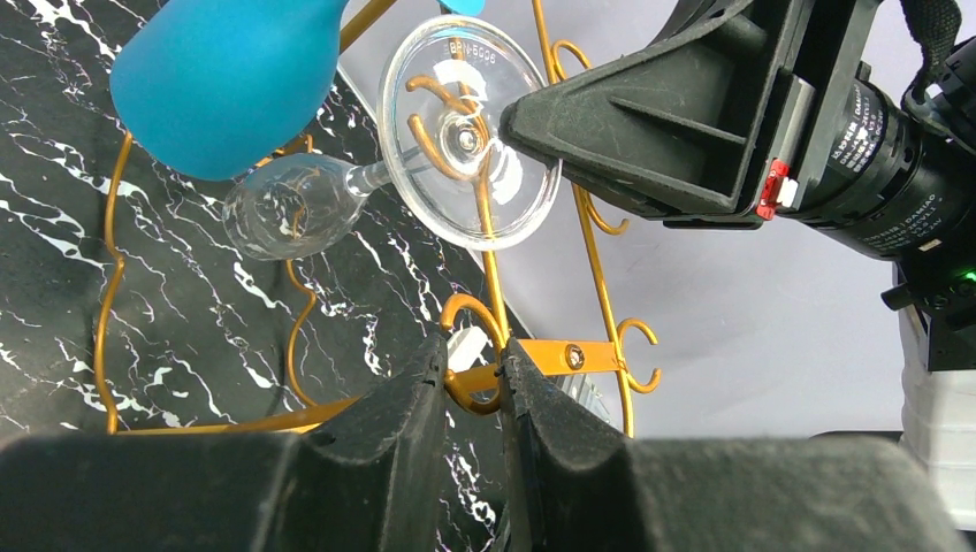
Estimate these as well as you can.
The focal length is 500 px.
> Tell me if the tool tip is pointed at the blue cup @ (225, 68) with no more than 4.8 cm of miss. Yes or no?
No
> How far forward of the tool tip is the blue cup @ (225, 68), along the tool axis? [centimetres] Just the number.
12.5
